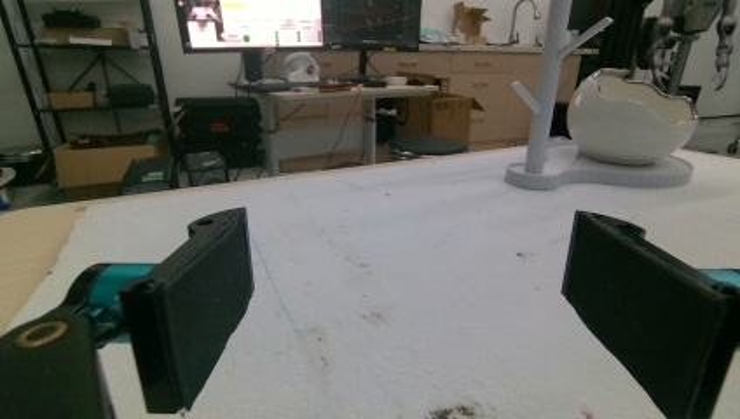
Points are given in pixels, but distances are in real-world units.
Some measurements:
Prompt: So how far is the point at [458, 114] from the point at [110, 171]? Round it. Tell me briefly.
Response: approx 202 cm

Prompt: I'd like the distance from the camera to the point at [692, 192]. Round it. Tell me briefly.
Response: About 45 cm from the camera.

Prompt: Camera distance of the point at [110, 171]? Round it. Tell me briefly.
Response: Somewhere near 205 cm.

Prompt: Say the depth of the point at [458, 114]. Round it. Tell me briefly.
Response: About 236 cm from the camera.

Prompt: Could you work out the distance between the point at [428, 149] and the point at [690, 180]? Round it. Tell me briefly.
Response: 63 cm or so.

